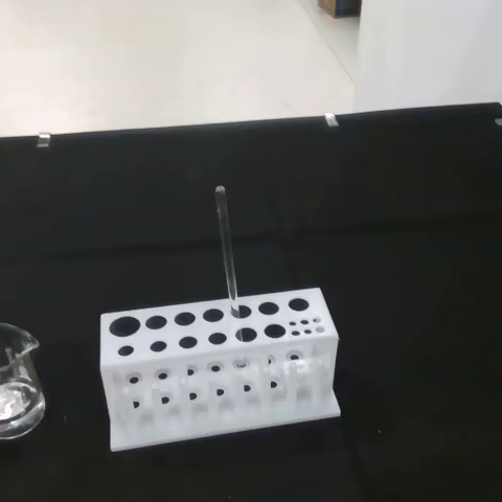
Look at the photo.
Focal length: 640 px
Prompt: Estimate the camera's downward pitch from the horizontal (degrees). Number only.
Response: 39

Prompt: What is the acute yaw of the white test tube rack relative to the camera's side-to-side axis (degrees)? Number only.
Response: 10

